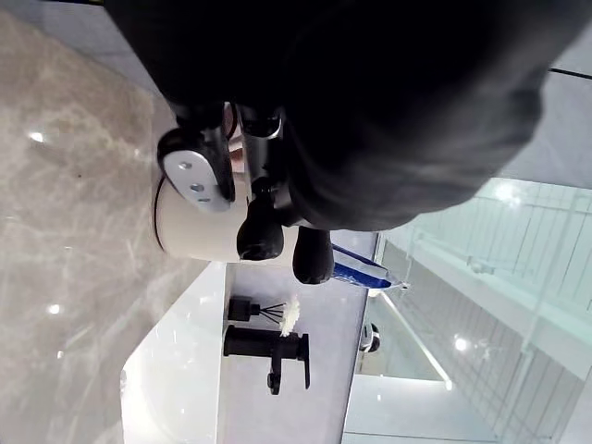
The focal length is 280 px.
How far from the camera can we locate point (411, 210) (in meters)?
0.075

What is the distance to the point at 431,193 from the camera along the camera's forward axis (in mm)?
69

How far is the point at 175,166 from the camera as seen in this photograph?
95 millimetres

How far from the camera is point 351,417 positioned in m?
0.784

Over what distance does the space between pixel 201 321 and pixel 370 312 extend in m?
0.438

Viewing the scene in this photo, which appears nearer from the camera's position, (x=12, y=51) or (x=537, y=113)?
(x=537, y=113)

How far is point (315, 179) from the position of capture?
72 mm

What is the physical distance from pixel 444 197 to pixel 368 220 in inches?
0.80

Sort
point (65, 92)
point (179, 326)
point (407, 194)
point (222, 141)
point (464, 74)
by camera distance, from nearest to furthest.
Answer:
point (464, 74) < point (407, 194) < point (222, 141) < point (65, 92) < point (179, 326)

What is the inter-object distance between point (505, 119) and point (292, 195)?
5.4 centimetres

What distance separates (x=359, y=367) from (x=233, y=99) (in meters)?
0.813

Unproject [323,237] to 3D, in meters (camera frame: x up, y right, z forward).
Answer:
(-0.002, 0.008, 0.115)

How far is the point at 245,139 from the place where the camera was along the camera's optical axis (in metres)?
0.097

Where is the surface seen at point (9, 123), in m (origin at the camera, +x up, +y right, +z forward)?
(0.044, -0.118, 0.110)

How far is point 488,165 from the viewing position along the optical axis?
60mm

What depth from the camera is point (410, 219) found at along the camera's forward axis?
0.080m

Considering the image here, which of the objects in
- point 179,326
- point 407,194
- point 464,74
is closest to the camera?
point 464,74

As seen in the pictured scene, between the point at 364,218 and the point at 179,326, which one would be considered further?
the point at 179,326

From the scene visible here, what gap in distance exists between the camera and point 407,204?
7.3 cm

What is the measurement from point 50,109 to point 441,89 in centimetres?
16.3

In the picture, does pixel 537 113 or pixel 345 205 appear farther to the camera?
pixel 345 205

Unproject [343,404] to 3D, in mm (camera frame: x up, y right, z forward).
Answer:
(-470, 106, 770)

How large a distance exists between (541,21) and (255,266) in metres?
0.656
